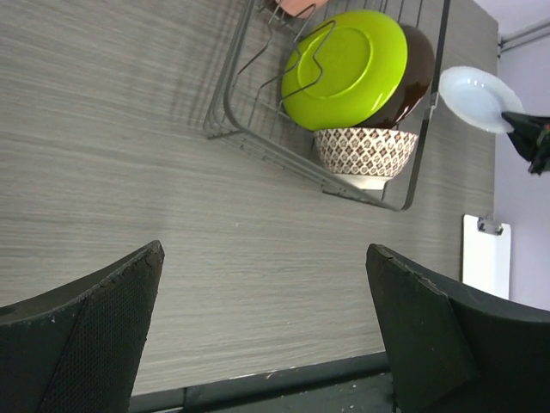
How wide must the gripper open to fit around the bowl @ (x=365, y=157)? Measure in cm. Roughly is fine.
9

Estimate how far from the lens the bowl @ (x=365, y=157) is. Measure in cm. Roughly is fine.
34

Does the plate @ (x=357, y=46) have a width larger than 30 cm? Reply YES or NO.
NO.

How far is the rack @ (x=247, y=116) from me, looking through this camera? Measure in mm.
400

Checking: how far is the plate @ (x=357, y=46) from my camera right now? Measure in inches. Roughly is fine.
14

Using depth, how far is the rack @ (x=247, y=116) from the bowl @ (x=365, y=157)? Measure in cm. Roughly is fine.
15

